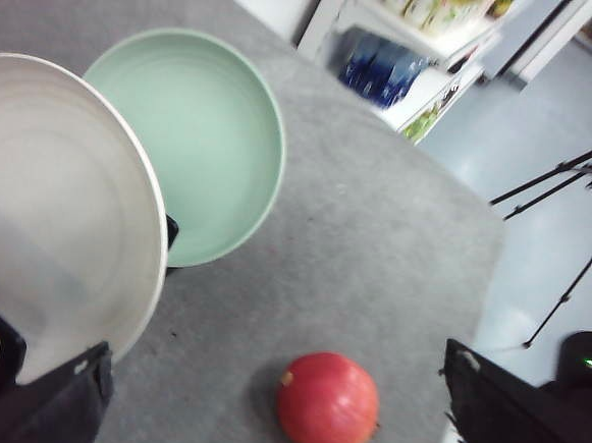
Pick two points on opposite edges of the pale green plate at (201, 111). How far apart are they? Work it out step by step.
True span: about 20.9 cm
Edges: (153, 30), (247, 238)
Apparent span = sqrt((247 - 153)^2 + (238 - 30)^2) = 228 px
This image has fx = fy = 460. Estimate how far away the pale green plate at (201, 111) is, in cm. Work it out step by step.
Depth = focal length * true span / apparent span = 460 * 20.9 / 228 = 42.2 cm
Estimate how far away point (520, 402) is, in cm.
9.2
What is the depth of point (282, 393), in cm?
38.1
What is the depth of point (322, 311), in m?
0.507
